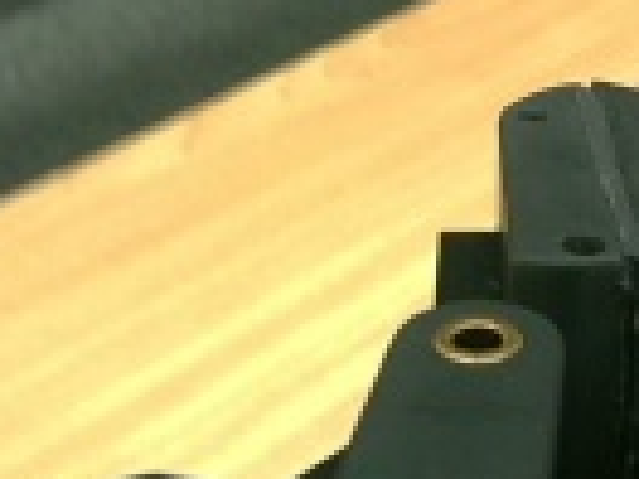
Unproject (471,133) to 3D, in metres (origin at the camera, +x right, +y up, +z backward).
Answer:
(0.055, 0.038, -0.370)

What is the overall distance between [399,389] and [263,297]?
0.857 feet

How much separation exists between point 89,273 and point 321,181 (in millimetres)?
79

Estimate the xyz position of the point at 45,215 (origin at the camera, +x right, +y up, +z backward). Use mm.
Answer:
(-88, 9, -368)

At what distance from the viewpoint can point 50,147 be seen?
4.690ft

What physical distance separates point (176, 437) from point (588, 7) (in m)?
0.241

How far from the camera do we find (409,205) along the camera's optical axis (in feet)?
1.143

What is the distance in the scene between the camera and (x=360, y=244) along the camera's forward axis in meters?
0.338

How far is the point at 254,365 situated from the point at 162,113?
118.0 cm

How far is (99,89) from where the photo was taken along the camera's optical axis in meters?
1.506

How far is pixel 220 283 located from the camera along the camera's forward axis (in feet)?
1.101

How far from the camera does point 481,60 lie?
40.0cm

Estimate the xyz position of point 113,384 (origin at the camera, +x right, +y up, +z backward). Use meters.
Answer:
(-0.056, -0.040, -0.313)

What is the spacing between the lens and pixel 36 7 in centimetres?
167.4

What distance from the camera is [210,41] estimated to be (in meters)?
1.557

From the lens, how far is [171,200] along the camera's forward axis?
14.36 inches
